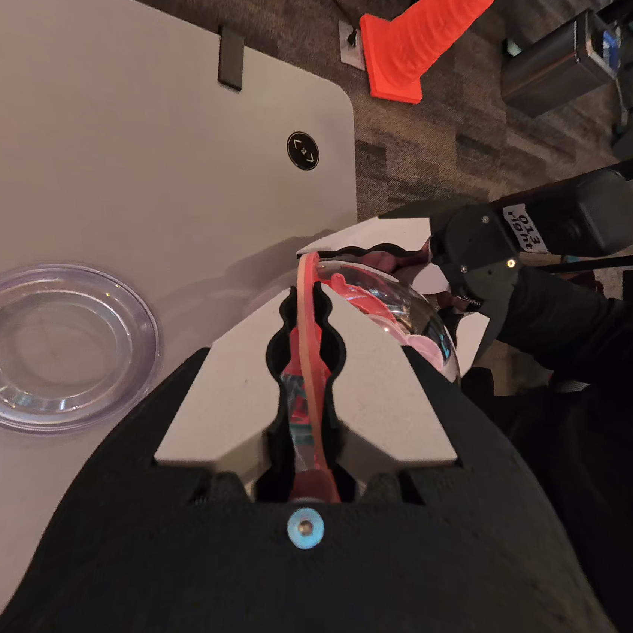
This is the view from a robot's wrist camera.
Pixel (285, 199) has a depth from the camera of 27.8 centimetres.
Of pixel (70, 238) and pixel (242, 203), the camera is closer to pixel (70, 238).
The depth of pixel (562, 99) is 180.8 centimetres.
